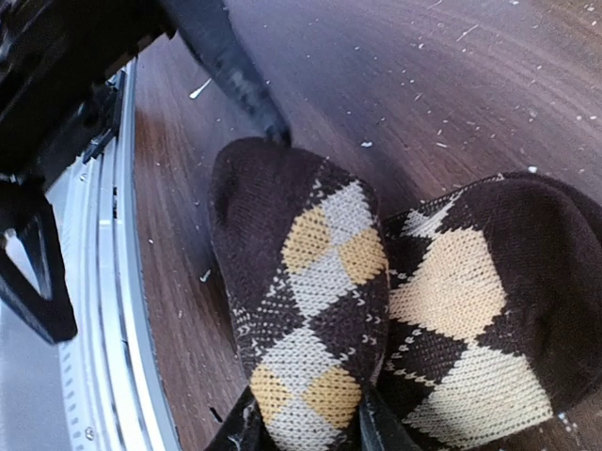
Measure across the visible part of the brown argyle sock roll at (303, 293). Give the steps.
Actual span ~ 4.3 cm
Edge pixels: (230, 306), (386, 279)
Apparent span = sqrt((386 - 230)**2 + (306 - 279)**2) = 158 px
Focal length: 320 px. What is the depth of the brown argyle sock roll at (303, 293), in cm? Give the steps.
Depth = focal length * actual span / apparent span = 320 * 4.3 / 158 = 8.7 cm
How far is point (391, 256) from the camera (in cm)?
9.7
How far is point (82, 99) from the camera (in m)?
0.102
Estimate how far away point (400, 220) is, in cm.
10.4
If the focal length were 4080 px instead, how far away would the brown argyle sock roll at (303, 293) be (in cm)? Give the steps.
Depth = focal length * actual span / apparent span = 4080 * 4.3 / 158 = 111.0 cm
